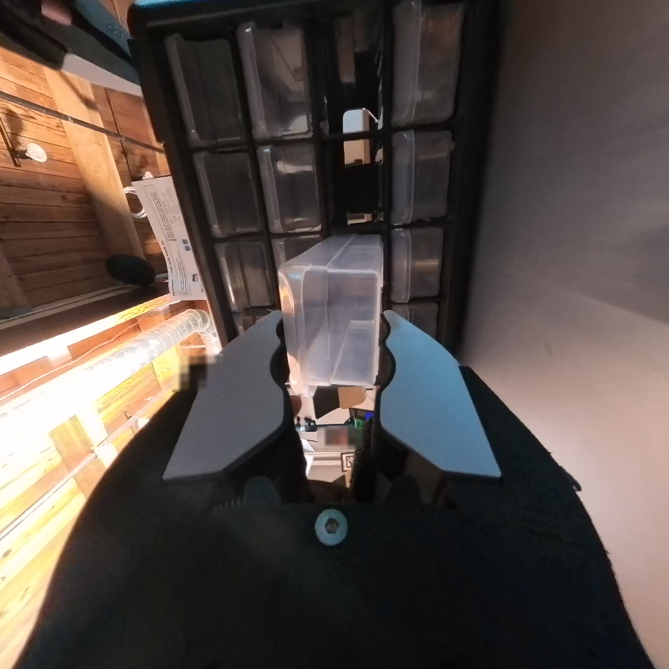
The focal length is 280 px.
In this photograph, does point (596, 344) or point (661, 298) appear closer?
point (661, 298)

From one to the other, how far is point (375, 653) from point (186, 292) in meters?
0.81

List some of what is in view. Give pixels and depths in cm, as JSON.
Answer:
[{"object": "cabinet", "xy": [467, 145], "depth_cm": 17.7}, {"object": "printed sheet", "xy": [170, 235], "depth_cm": 68.3}, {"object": "drawer", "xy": [331, 315], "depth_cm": 11.5}, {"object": "pale table", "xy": [579, 253], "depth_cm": 10.8}]

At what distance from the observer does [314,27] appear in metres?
0.17

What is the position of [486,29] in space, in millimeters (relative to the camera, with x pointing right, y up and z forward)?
(83, 166, 153)

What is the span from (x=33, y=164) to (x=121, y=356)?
1803 mm

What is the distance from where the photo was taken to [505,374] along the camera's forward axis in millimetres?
168

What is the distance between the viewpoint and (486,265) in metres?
0.19

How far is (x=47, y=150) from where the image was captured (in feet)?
8.07

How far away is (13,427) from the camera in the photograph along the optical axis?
4.909 feet

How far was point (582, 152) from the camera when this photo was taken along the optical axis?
105 millimetres

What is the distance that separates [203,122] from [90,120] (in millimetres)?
3695

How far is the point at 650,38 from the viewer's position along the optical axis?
79mm

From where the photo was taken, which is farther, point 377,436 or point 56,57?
point 56,57

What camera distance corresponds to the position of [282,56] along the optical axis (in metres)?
0.17

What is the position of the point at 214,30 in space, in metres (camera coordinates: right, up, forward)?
(-0.071, 0.180, 0.166)

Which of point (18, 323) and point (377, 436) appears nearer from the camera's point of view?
point (377, 436)

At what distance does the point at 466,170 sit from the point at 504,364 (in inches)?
5.00
